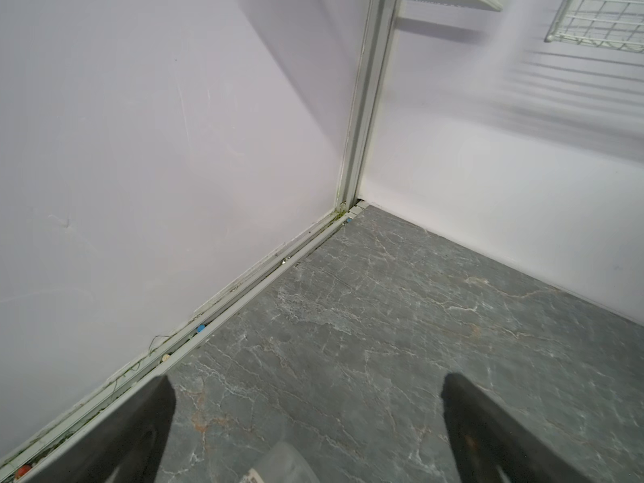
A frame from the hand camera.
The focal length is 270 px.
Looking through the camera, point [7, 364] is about 0.189 m away.
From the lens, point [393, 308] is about 0.343 m away.
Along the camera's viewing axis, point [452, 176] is 0.460 m out.
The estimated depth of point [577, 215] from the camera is 0.398 m.
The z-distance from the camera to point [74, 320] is 0.219 m.
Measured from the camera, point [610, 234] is 0.388 m away.
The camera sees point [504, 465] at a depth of 0.070 m.
